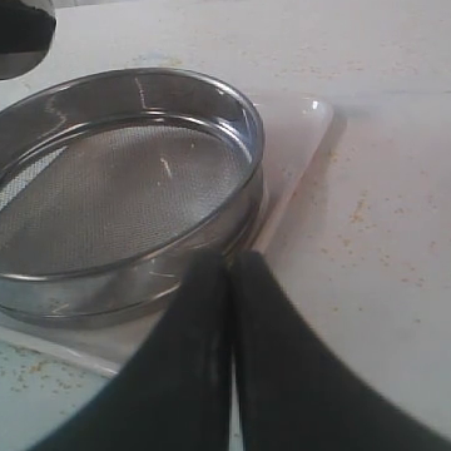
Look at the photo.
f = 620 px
### Left of the end effector or right of it, where's the sieve located at column 75, row 207? Reply in plain English.
The sieve located at column 75, row 207 is positioned to the gripper's left.

### How much approach distance remains between the fingertips and the white tray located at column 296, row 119? In inches, please. Reply in plain English.
Depth-wise, along the approach, the white tray lies in front of the fingers by 13.4 in.

### Distance from the jaw tips to the sieve located at column 75, row 207 along the approach axis? In inches, please. Reply in plain English.
For the fingertips to be even with the sieve located at column 75, row 207, the arm must advance 11.0 in.

### Within 1.7 in, is the end effector aimed at the white tray? Reply YES or NO.
NO

